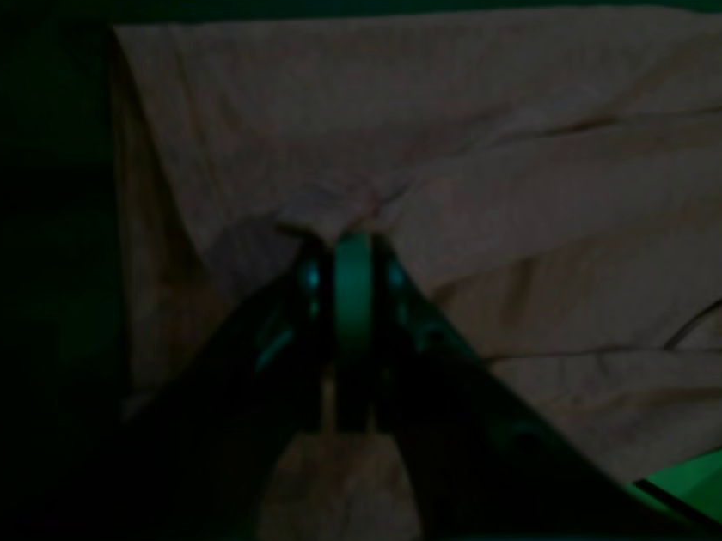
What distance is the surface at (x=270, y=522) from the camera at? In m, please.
0.191 metres
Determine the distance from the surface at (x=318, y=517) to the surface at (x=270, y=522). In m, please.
0.021 metres
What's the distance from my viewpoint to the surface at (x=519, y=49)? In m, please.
0.210 metres
